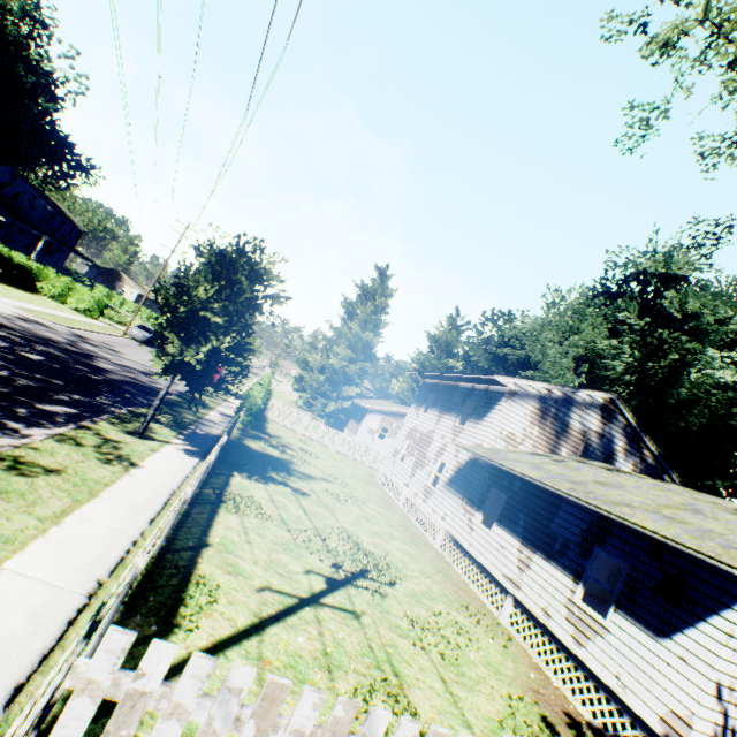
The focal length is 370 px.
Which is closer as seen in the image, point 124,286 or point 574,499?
point 574,499

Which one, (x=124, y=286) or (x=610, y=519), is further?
(x=124, y=286)

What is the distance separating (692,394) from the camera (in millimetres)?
25531

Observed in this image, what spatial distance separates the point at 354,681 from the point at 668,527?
7.40m

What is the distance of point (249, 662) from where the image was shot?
5.35 metres

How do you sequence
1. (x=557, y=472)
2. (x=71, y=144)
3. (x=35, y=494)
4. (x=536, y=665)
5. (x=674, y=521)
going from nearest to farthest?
(x=35, y=494) < (x=674, y=521) < (x=536, y=665) < (x=557, y=472) < (x=71, y=144)

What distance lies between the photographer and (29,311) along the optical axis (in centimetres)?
2219

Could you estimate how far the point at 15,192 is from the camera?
155 feet

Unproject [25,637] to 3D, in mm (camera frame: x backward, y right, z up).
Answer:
(-4059, -3773, -2962)

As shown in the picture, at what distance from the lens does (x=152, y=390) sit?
61.4 ft

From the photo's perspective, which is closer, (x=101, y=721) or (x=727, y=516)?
(x=101, y=721)

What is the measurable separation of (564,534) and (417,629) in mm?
5461

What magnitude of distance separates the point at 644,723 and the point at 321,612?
7047 mm

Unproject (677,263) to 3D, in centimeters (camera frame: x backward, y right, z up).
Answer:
(-3011, 2526, 861)

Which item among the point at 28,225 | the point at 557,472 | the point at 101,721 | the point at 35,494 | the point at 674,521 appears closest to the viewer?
the point at 101,721

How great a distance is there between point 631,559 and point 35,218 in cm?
6767

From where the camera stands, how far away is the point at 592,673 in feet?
29.0

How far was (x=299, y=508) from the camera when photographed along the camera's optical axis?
12.7m

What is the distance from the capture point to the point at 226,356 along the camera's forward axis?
1198cm

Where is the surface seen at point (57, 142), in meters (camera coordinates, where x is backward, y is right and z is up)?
(-68.56, -57.96, 42.10)

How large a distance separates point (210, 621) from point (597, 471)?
567 inches

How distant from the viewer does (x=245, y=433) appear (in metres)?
19.8

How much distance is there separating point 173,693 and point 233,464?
38.8ft
